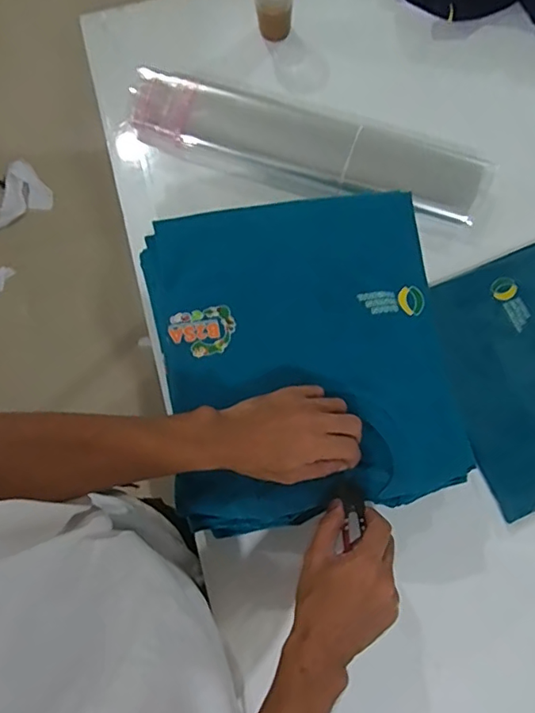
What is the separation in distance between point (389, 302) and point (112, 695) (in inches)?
16.29

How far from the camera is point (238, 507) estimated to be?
0.491 metres

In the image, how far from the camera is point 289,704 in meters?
0.398

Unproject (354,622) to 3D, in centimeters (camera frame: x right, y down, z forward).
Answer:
(7.2, 22.1, 41.8)

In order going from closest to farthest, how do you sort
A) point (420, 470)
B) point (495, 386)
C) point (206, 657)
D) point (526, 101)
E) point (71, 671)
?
point (71, 671)
point (206, 657)
point (420, 470)
point (495, 386)
point (526, 101)

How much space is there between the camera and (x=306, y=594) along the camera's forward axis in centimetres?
44.3

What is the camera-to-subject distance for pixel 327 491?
503 millimetres

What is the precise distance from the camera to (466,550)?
56.7 centimetres

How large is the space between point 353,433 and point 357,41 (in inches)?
22.15

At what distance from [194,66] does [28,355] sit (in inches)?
46.41

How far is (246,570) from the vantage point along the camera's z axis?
0.560 m

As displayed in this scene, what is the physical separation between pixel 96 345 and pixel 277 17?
1136 mm

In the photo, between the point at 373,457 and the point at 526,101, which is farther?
the point at 526,101

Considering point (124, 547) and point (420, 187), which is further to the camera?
point (420, 187)

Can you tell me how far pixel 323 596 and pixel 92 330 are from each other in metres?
1.378

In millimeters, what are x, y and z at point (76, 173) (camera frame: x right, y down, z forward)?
(-592, -563, 1694)

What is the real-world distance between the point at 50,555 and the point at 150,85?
581 millimetres

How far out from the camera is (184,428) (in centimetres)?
46.5

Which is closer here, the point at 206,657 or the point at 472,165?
the point at 206,657

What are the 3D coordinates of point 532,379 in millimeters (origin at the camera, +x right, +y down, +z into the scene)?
(307, 27, 600)

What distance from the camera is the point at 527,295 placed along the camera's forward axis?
63.1cm

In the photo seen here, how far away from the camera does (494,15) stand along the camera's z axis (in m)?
0.742

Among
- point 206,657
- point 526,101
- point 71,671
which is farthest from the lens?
point 526,101
